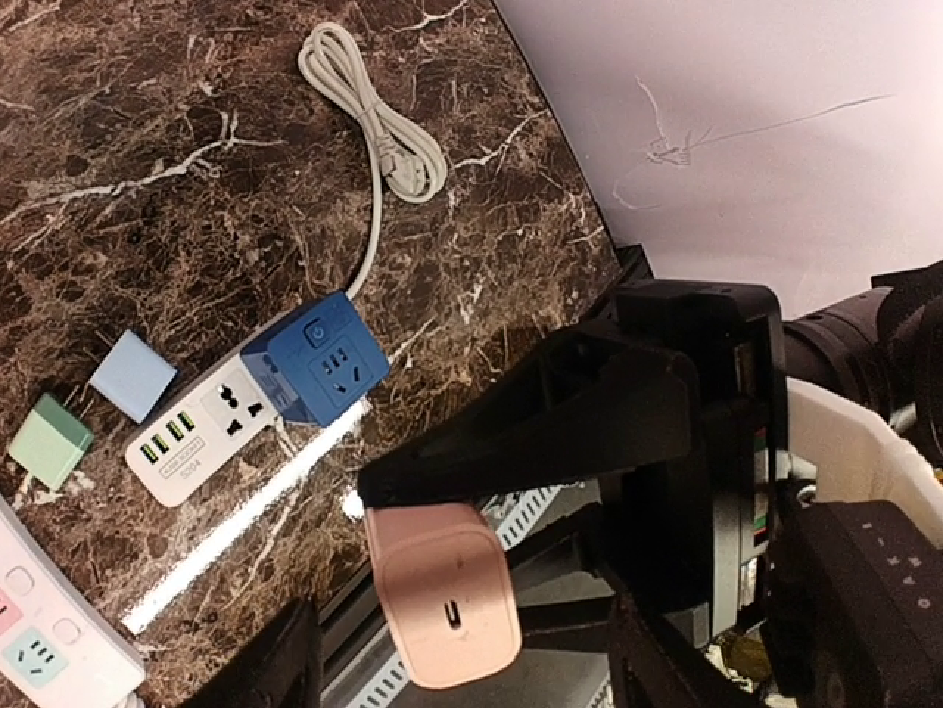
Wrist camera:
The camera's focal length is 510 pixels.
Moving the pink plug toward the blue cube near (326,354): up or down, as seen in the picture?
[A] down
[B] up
B
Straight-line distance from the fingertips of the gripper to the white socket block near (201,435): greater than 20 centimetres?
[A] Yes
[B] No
A
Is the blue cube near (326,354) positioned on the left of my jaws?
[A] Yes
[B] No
A
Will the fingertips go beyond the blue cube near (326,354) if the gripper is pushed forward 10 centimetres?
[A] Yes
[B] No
B
